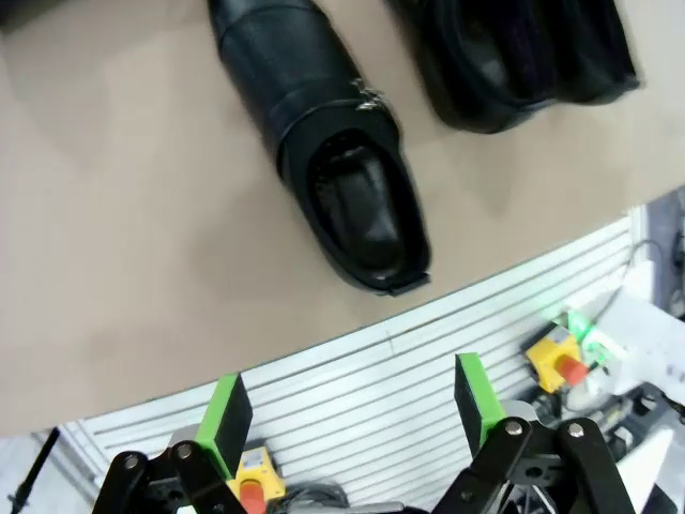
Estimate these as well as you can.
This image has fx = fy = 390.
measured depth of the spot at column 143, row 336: 30 centimeters
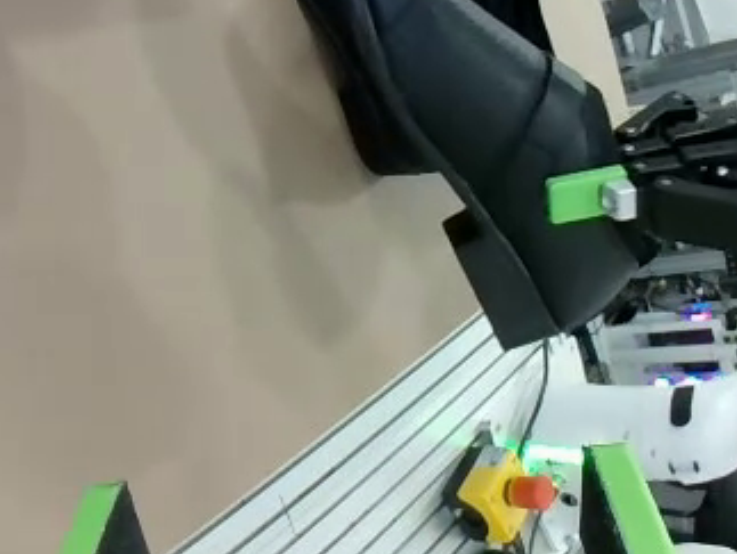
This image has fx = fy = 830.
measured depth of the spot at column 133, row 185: 44 centimeters
